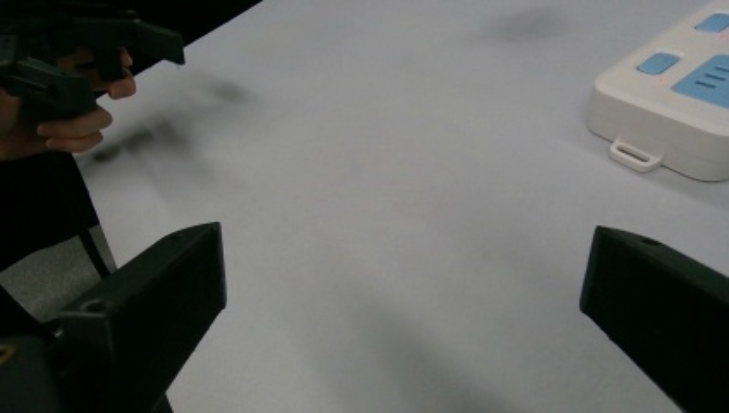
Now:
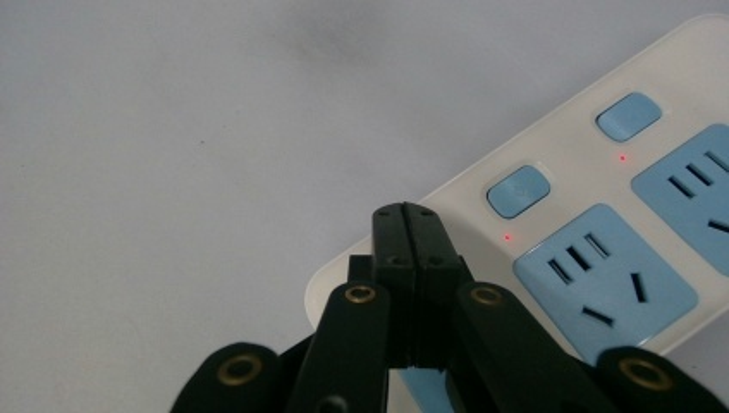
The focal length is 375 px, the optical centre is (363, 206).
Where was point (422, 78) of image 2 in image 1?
[600, 31]
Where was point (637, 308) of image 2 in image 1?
out of view
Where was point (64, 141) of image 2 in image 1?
[351, 105]
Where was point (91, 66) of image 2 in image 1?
[357, 72]
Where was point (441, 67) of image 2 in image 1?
[611, 25]
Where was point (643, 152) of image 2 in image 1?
out of view
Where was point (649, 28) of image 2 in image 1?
out of view
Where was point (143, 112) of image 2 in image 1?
[405, 82]
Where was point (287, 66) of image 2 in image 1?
[501, 45]
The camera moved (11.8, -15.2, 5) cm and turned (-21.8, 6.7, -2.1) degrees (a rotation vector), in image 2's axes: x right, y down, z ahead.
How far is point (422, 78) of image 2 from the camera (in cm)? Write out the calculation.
In image 1: (600, 31)
Lens distortion: small
Without the rotation = (600, 31) rotated by (21.8, -6.7, 2.1) degrees = (611, -156)
Shift in y = -156 - 78 = -234 px
Pixels from centre = -156 - 206 = -362 px
Depth = (focal length * move down - pixels from centre * move ahead) / shift = (375 * (-15.2) - (-362) * 5) / (-234) = (-5700 - (-1810)) / (-234) = -3890 / (-234) = 16.6 cm
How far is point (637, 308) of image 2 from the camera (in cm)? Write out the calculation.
In image 1: out of view, so can't triangulate
Estimated depth ~ 9.6 cm
